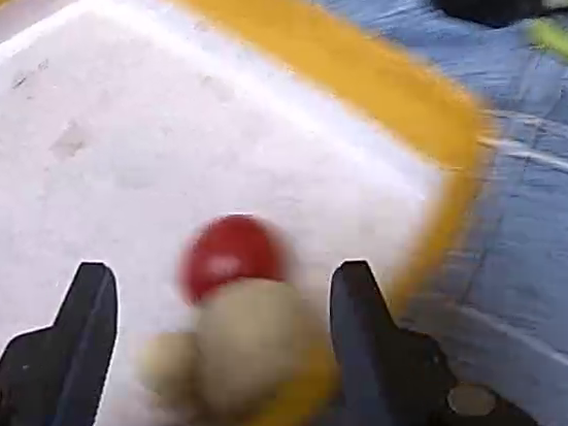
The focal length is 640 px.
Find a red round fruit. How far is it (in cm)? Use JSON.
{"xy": [234, 254], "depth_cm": 17.8}
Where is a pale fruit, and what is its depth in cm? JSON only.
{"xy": [247, 355], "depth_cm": 15.3}
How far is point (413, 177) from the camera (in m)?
0.22
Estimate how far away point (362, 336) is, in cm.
9.4
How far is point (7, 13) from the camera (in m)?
0.29
